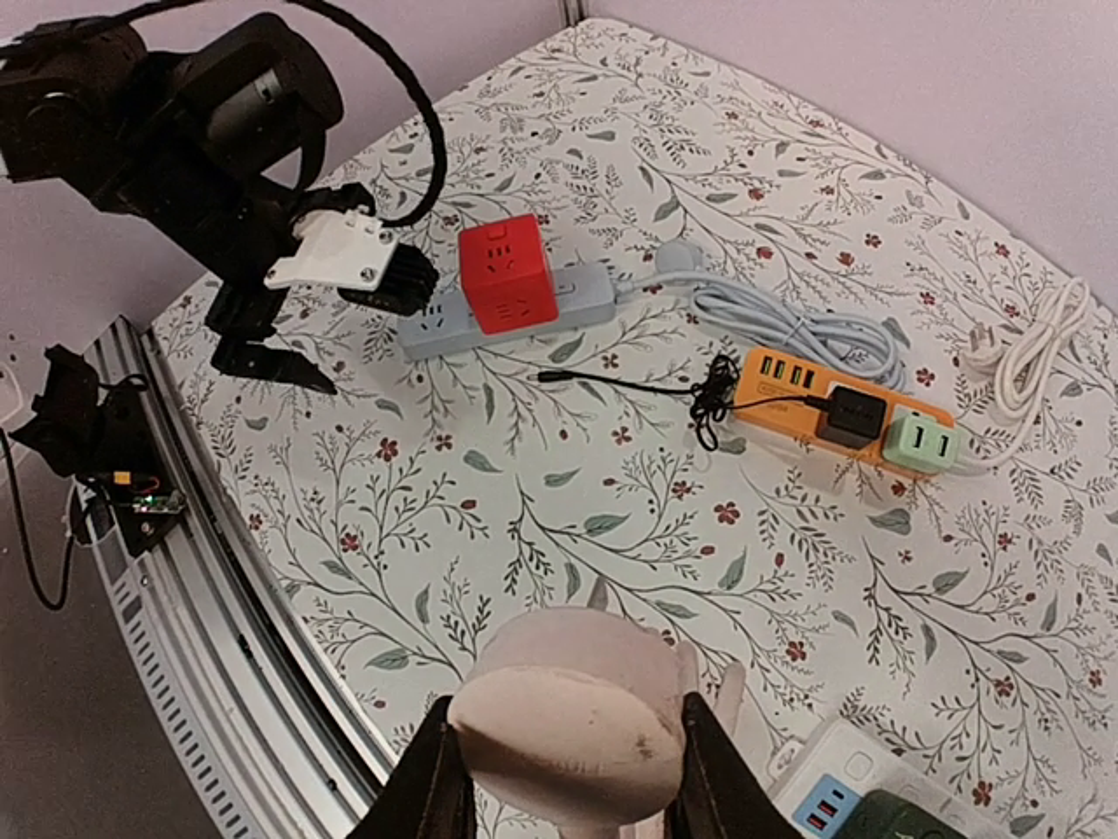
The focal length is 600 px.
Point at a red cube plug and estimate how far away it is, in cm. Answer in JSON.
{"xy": [507, 275], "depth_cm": 39.8}
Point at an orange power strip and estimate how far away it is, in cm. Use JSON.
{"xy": [771, 371], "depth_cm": 39.0}
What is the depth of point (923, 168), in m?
0.507
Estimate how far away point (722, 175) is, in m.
0.527
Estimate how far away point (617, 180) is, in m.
0.541
